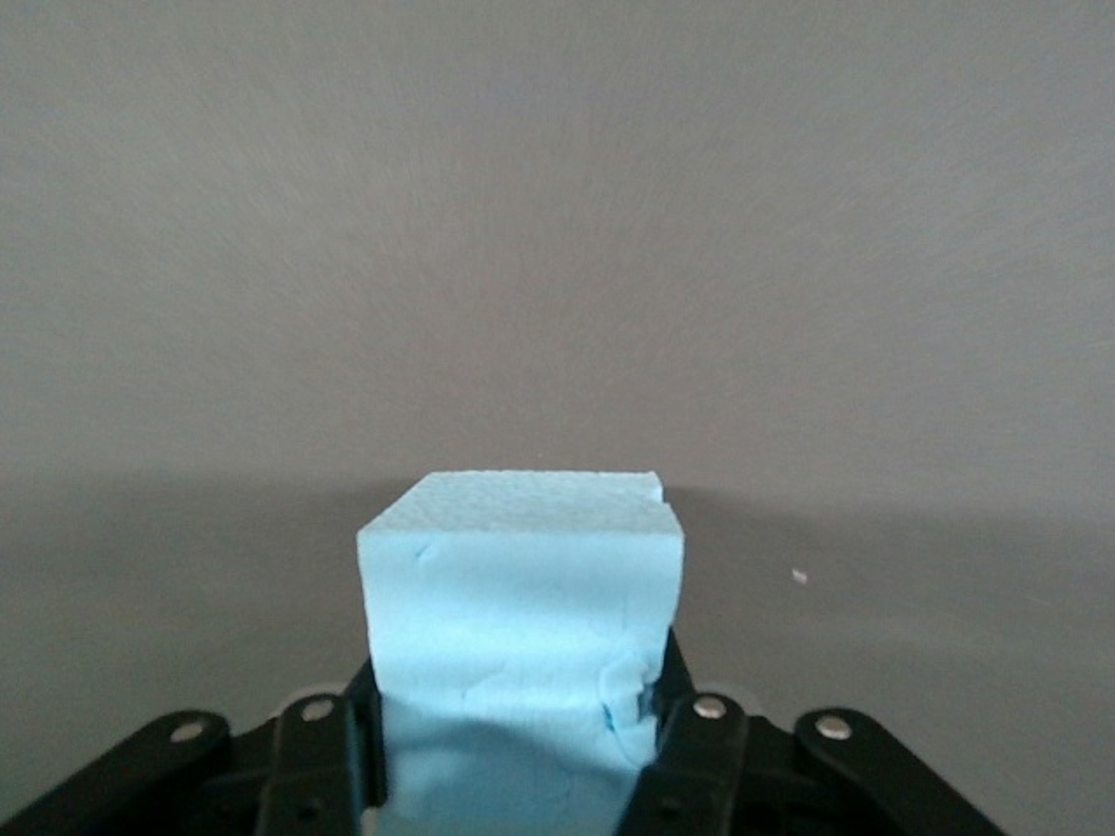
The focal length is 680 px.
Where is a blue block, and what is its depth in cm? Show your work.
Location: (520, 591)
Endpoints: (371, 653), (662, 653)
Apparent size = 662 - 371 = 291 px
True size ~ 5.8 cm
Depth = focal length * true size / apparent size = 680 * 5.8 / 291 = 13.6 cm
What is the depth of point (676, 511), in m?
0.208
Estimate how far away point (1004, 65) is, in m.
0.192
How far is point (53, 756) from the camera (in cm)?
22.2
